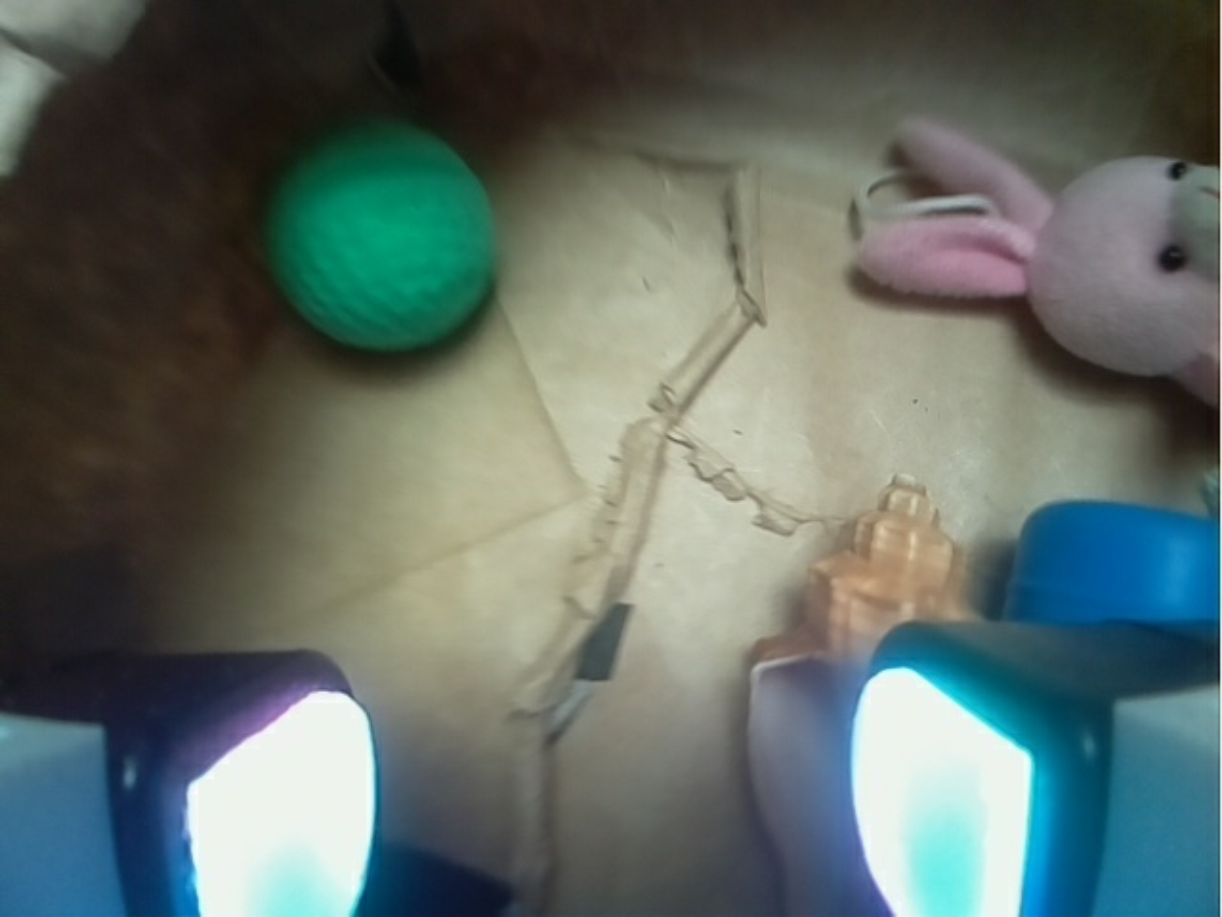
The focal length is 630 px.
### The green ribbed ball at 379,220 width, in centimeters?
roughly 3.8 centimeters

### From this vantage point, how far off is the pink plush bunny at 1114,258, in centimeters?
roughly 9.5 centimeters

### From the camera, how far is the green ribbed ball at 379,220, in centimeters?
roughly 10.0 centimeters

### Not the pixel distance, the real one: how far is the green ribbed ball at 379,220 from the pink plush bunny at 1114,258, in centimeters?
roughly 12.0 centimeters

